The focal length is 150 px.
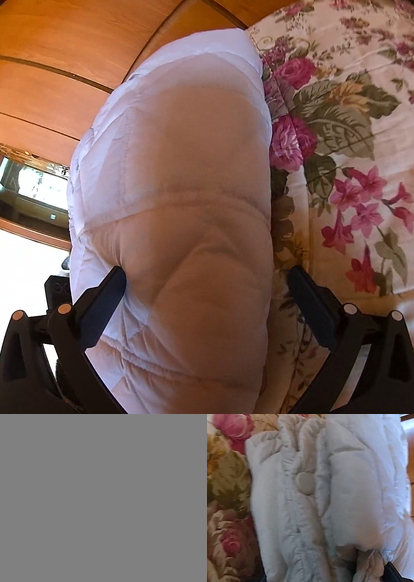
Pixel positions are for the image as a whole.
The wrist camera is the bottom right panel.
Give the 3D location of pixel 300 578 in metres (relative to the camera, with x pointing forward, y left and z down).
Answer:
(0.081, 0.007, 0.047)

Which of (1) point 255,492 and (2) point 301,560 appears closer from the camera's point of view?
(2) point 301,560

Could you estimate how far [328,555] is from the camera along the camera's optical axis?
0.086m

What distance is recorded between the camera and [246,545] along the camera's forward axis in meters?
0.104

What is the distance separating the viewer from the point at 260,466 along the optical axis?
4.89 inches

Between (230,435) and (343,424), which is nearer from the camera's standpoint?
(343,424)

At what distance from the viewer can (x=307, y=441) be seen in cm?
11.9

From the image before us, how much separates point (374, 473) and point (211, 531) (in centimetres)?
11.4

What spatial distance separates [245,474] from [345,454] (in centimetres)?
9.2

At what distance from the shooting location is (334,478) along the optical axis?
3.67 inches

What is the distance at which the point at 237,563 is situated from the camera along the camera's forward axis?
0.091 m

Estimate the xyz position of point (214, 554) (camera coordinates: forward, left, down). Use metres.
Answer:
(0.081, 0.065, 0.033)

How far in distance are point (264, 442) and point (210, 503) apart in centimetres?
7.9

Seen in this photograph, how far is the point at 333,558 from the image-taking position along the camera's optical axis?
0.085 metres

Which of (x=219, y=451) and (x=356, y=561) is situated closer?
(x=356, y=561)

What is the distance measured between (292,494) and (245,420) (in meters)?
0.130

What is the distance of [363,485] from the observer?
0.085 m

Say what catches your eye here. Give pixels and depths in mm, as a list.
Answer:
- round snap button (305,483): 102 mm
- pale grey quilted jacket (354,498): 83 mm
